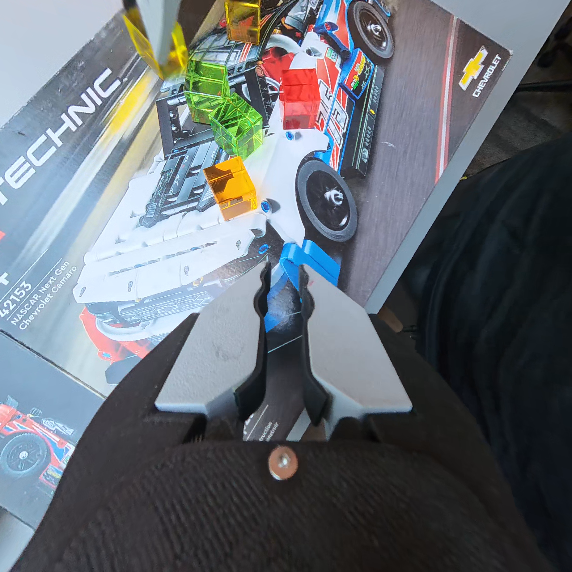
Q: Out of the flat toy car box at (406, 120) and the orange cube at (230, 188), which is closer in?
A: the orange cube
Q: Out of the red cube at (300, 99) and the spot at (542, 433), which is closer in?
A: the spot at (542, 433)
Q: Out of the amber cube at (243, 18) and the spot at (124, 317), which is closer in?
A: the spot at (124, 317)
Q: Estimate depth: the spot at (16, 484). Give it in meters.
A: 0.133m
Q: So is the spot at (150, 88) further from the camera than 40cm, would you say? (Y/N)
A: N
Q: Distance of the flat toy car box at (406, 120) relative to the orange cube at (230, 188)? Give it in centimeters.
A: 15.1cm
